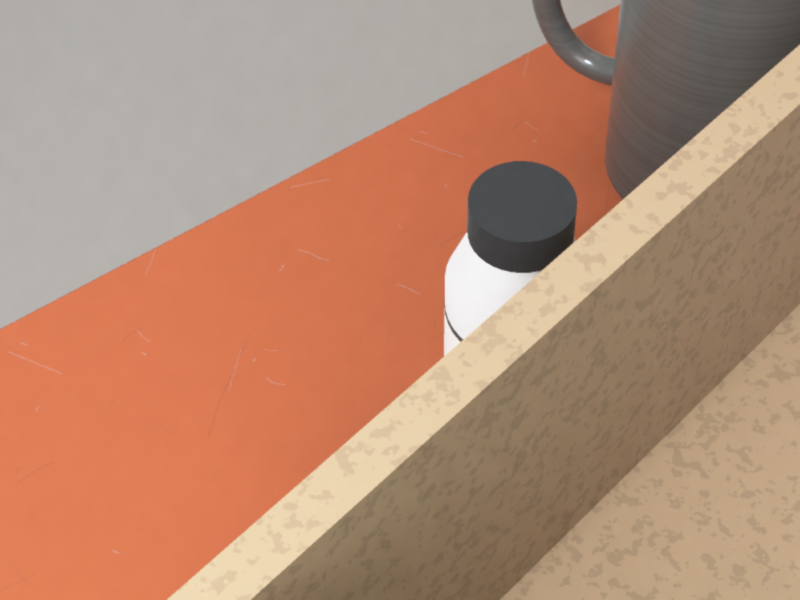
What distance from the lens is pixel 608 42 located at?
698 millimetres

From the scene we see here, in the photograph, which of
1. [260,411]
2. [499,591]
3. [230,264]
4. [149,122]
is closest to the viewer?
[499,591]

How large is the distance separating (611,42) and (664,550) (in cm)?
22.6

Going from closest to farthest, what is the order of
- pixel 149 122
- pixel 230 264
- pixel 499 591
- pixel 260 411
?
pixel 499 591 → pixel 260 411 → pixel 230 264 → pixel 149 122

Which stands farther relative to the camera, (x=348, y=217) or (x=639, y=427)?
(x=348, y=217)

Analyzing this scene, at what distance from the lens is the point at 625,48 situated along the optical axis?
0.603 meters

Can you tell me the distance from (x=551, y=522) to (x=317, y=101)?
1.126 meters

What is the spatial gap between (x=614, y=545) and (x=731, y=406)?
6.6 cm

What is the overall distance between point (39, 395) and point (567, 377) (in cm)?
19.6

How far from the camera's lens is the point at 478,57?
1.667 metres

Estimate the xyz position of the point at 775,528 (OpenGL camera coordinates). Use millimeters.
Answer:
(114, -70, -558)

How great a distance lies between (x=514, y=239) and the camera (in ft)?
1.616

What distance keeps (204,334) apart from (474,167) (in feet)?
0.390

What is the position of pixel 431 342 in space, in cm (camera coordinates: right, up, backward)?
(1.0, -1.4, -60.8)

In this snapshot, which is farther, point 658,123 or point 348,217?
point 348,217

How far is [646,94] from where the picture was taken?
1.972 ft

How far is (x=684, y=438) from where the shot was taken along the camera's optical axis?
0.579 meters

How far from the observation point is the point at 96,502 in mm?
570

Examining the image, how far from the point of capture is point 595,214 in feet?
2.110

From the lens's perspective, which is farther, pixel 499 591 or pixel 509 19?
pixel 509 19

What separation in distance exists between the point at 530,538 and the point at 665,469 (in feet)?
0.200

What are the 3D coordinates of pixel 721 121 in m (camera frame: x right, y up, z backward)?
(0.088, 0.049, -0.504)

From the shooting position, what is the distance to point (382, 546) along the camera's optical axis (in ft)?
1.485
